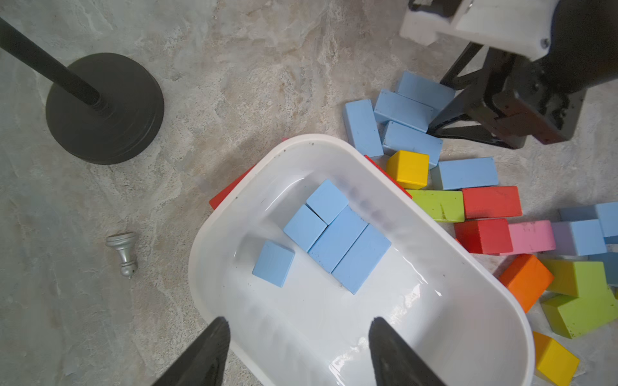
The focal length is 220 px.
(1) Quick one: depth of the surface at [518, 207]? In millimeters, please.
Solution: 217mm
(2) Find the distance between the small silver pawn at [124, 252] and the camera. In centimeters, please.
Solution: 20.1cm
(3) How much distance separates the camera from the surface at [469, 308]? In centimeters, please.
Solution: 19.9cm
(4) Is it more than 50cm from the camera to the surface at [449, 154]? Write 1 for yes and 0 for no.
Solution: 0
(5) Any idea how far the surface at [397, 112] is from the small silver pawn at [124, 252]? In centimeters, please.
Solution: 29.9cm
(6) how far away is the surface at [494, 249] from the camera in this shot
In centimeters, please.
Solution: 19.8cm
